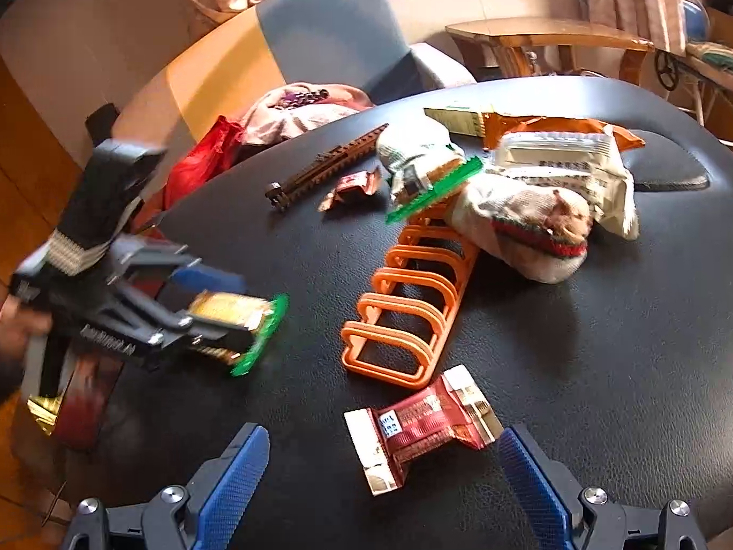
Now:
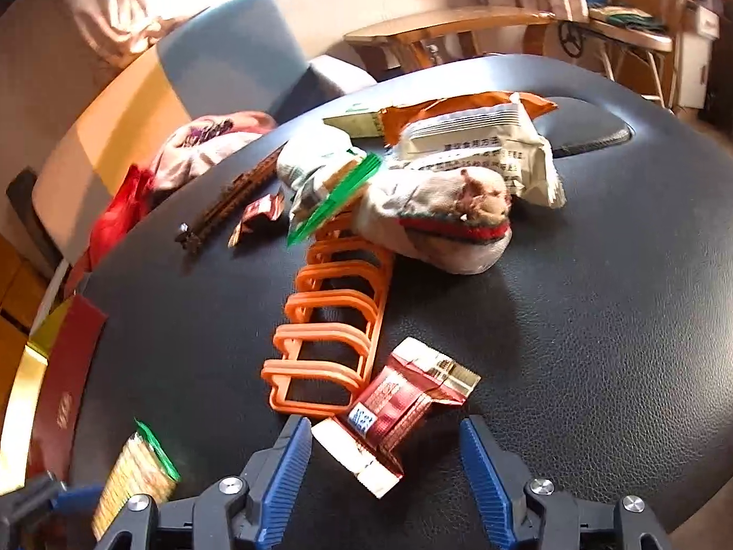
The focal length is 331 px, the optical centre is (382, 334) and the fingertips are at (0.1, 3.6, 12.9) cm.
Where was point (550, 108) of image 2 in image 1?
[638, 145]
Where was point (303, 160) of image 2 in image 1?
[403, 146]
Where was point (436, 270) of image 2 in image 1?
[515, 273]
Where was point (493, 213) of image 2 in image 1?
[575, 234]
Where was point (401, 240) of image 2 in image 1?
[490, 240]
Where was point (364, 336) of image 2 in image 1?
[442, 316]
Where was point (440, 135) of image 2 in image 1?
[537, 151]
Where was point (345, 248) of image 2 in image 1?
[433, 235]
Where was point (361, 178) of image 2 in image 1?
[463, 176]
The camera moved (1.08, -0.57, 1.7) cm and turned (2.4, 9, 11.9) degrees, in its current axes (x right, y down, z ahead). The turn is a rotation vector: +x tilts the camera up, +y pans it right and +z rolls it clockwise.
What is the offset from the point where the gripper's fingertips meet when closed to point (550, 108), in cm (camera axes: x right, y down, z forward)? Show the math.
Match in image 1: (638, 145)
Lens distortion: too large to triangulate
Depth by eye ≈ 15.8 cm
Right of the camera ≈ 11.0 cm
Down from the camera ≈ -14.8 cm
From the fingertips = (right, down, depth) - fingertips = (11.0, -14.8, 15.8) - (0.1, 3.6, 12.9) = (10.9, -18.4, 2.9) cm
Between the fingers? no
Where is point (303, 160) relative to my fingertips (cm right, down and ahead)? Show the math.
Match in image 1: (403, 146)
Lens distortion: too large to triangulate
Depth by eye ≈ 23.2 cm
Right of the camera ≈ -6.3 cm
Down from the camera ≈ -13.9 cm
From the fingertips = (right, down, depth) - fingertips = (-6.3, -13.9, 23.2) - (0.1, 3.6, 12.9) = (-6.4, -17.5, 10.3) cm
Between the fingers? no
